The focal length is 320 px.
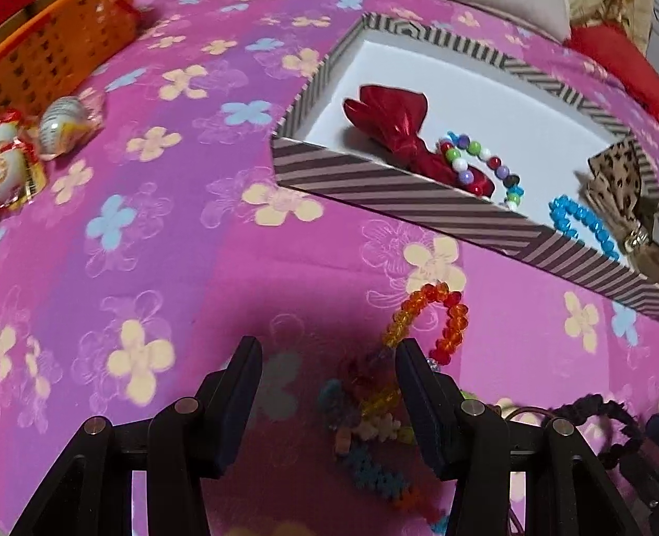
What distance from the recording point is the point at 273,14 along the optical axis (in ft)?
1.05

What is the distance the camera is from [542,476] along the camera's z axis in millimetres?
54

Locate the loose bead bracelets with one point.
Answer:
(428, 317)

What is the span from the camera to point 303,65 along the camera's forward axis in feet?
0.81

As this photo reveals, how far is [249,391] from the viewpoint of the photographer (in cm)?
9.6

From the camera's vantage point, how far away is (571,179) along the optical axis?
0.21 m

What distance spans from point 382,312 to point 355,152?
0.339 ft

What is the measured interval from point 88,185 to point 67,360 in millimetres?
125

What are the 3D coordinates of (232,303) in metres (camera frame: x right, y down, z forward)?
(-0.046, 0.017, 0.149)

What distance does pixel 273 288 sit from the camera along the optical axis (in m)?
0.15

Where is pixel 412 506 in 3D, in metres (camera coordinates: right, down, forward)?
(0.036, 0.103, 0.108)

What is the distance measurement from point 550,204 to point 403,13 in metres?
0.36

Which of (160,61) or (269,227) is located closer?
(269,227)

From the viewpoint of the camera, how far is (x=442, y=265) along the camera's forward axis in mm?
165

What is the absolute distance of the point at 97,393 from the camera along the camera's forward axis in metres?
0.12

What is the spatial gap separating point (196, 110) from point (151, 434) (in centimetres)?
23.1

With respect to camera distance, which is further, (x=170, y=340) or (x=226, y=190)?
(x=226, y=190)

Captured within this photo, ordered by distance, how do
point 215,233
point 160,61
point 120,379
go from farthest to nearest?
point 160,61
point 215,233
point 120,379
